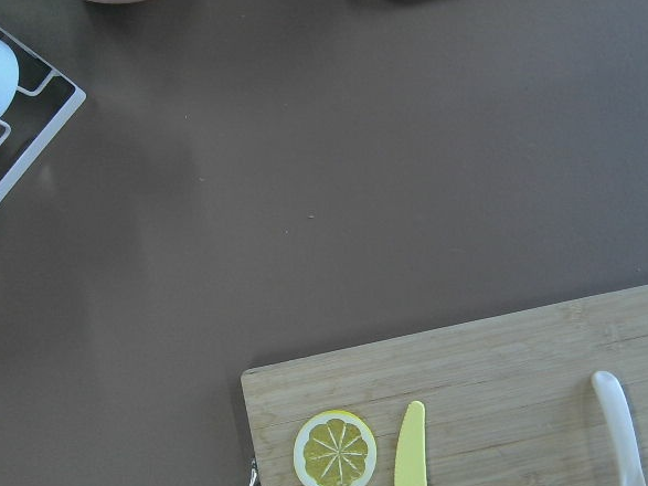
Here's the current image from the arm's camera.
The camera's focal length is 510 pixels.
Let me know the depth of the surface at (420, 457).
Around 14in
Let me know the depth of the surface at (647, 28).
Around 16in
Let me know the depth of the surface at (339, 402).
Around 14in
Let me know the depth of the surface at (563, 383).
Around 14in
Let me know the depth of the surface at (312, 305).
Around 15in
